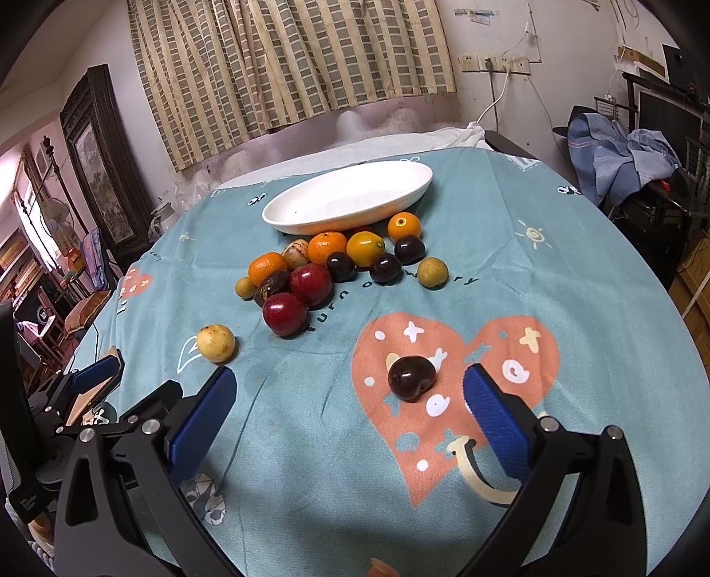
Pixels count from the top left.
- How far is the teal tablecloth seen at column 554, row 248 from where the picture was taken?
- 214 mm
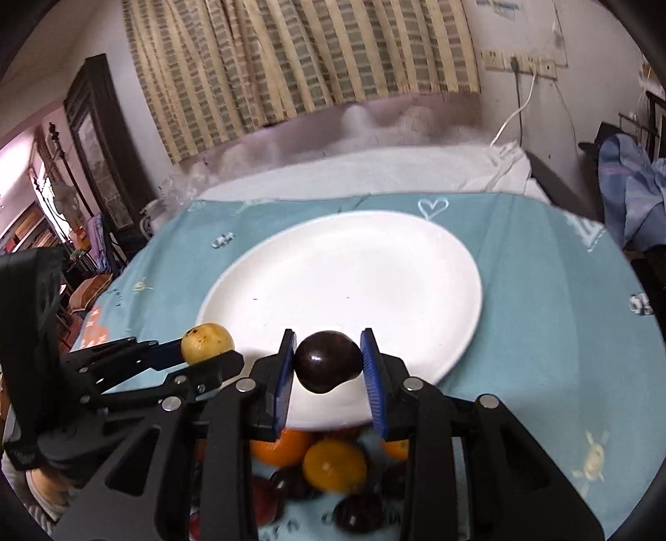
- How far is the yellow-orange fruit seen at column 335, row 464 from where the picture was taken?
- 119 mm
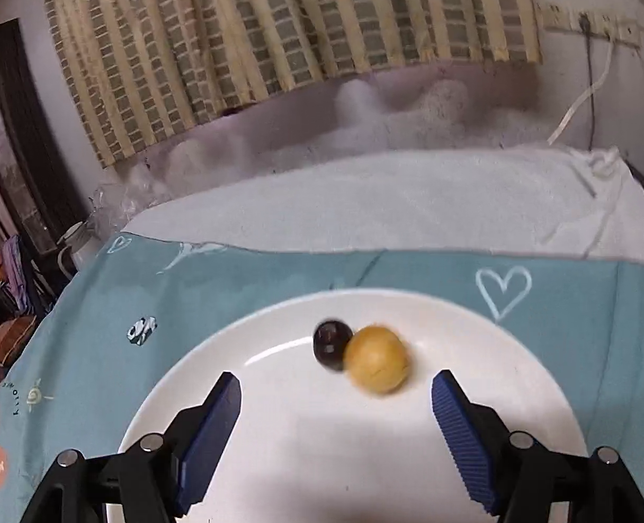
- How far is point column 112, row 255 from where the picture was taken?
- 493 mm
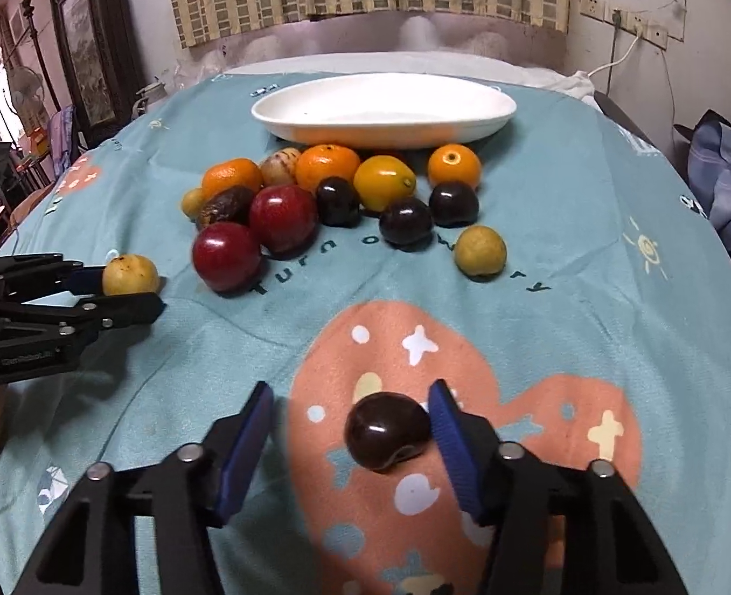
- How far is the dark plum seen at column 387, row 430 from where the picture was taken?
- 104 mm
